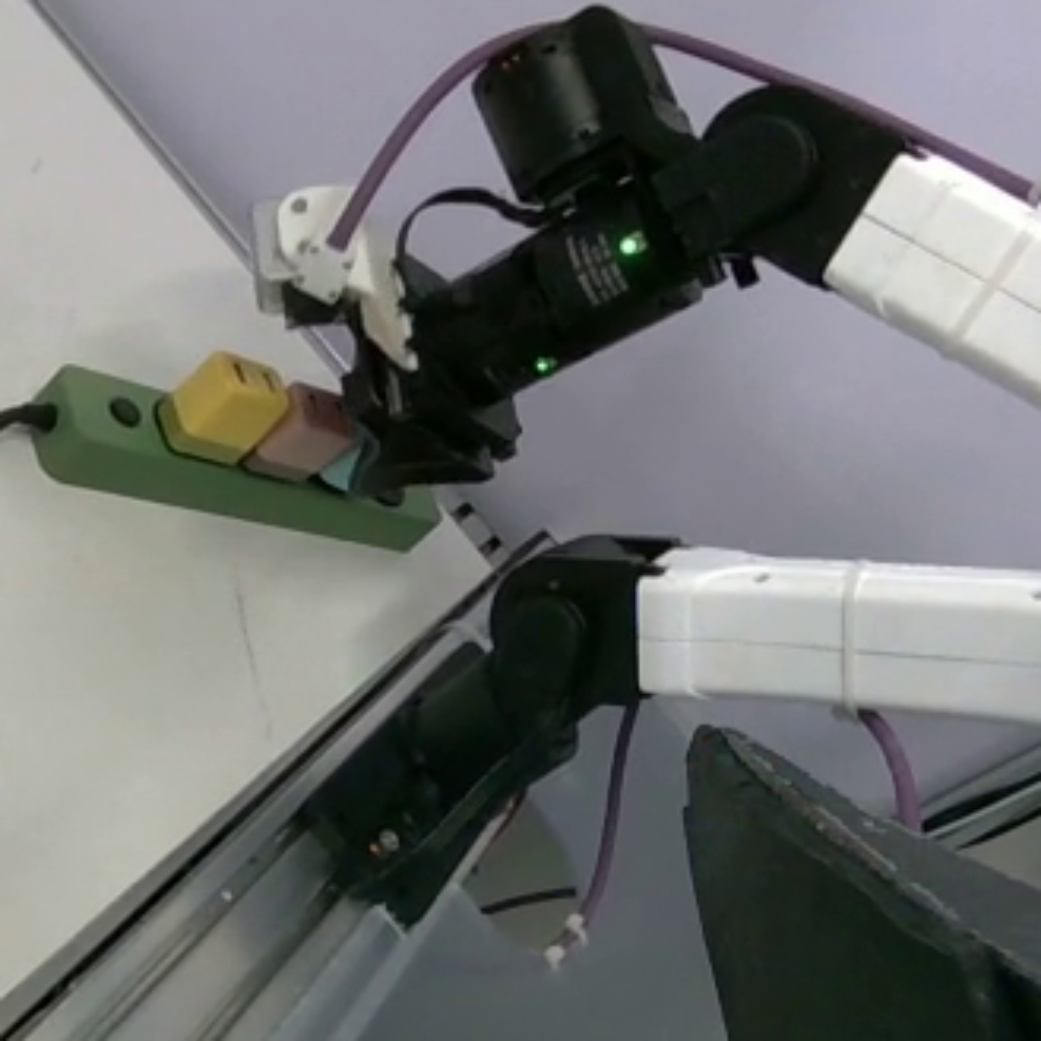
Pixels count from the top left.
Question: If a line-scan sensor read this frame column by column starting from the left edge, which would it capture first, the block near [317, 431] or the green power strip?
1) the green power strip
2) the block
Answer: 1) the green power strip

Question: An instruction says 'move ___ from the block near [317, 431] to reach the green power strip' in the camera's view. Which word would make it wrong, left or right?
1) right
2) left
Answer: 1) right

